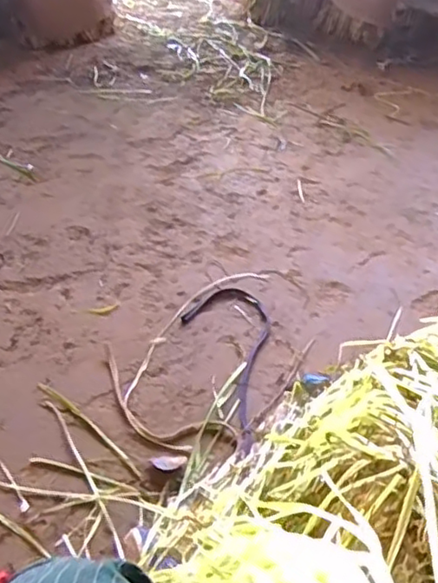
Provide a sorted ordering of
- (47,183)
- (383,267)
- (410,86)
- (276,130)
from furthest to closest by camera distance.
(410,86)
(276,130)
(47,183)
(383,267)

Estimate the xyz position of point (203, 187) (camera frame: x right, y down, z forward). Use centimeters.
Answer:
(-3.9, -26.2, 156.3)

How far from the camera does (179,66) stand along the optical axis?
2160 mm

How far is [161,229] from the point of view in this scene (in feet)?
4.738

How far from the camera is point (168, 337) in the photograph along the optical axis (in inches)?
45.97

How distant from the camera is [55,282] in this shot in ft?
4.250

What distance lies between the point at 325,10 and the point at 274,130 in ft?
2.658

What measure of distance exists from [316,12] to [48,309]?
1780 millimetres

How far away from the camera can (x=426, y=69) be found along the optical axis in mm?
2081

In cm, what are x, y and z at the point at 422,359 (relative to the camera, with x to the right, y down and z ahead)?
(19.3, 6.4, 59.1)

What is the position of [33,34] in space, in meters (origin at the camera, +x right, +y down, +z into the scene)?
(-0.702, -0.972, 2.325)

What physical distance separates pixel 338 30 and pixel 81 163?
1205 mm

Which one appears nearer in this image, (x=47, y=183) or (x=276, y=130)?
(x=47, y=183)

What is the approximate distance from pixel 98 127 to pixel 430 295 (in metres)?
1.073

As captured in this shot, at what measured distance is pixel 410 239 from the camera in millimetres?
1350

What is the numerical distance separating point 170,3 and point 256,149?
1328 mm

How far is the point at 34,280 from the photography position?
130.3cm

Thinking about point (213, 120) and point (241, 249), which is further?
point (213, 120)

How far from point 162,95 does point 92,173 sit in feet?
1.584

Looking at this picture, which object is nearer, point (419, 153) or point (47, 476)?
point (47, 476)

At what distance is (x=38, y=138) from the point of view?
1.762m

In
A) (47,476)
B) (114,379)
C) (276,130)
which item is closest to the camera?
(47,476)

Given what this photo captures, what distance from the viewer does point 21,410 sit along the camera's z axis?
41.47 inches
